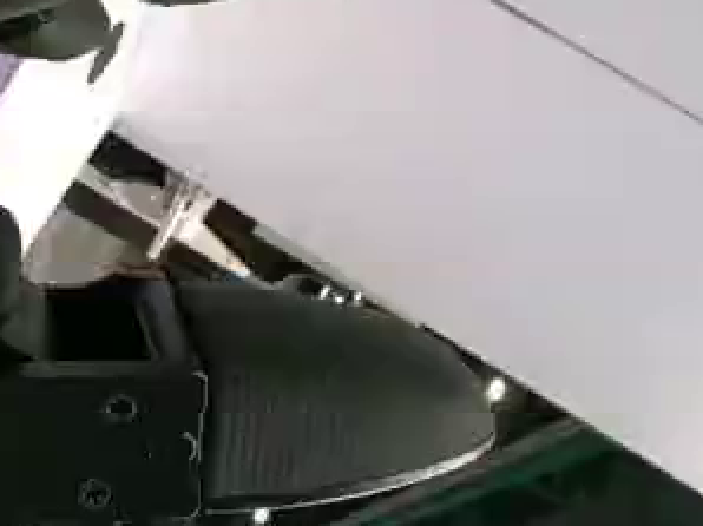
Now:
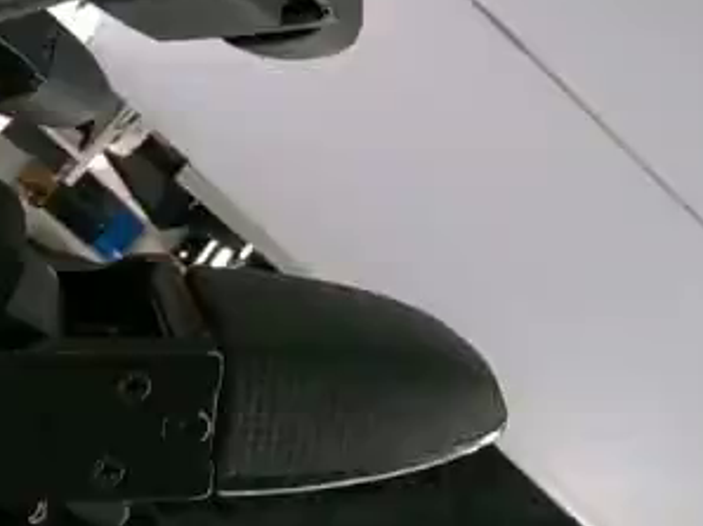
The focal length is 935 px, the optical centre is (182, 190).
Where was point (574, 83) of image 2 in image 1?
[605, 52]
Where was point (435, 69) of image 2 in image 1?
[459, 68]
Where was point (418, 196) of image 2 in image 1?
[477, 202]
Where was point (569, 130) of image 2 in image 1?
[613, 102]
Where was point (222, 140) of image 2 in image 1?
[269, 184]
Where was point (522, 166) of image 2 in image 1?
[574, 148]
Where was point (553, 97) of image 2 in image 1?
[587, 71]
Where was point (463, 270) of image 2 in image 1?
[543, 268]
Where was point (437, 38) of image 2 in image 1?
[453, 37]
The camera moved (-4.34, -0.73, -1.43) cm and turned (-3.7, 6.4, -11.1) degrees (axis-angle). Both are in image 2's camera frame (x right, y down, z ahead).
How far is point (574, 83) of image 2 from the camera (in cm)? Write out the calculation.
Same point in image 1: (605, 52)
Lens distortion: small
Without the rotation = (605, 52) rotated by (3.7, -6.4, 11.1) degrees = (512, 69)
Shift in x = 512 − 574 = -62 px
Pixels from centre = 512 − 182 = 330 px
Depth = (focal length × move right − pixels from centre × move ahead) ÷ shift = (935 × (-4.34) − 330 × (-1.43)) ÷ (-62) = (-4057.9 − (-471.9)) ÷ (-62) = -3586 ÷ (-62) = 57.8 cm
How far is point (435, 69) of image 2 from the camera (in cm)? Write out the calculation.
Same point in image 1: (459, 68)
Lens distortion: small
Without the rotation = (459, 68) rotated by (3.7, -6.4, 11.1) degrees = (375, 55)
Shift in x = 375 − 435 = -60 px
Pixels from centre = 375 − 182 = 193 px
Depth = (focal length × move right − pixels from centre × move ahead) ÷ shift = (935 × (-4.34) − 193 × (-1.43)) ÷ (-60) = (-4057.9 − (-275.99)) ÷ (-60) = -3781.91 ÷ (-60) = 63.0 cm
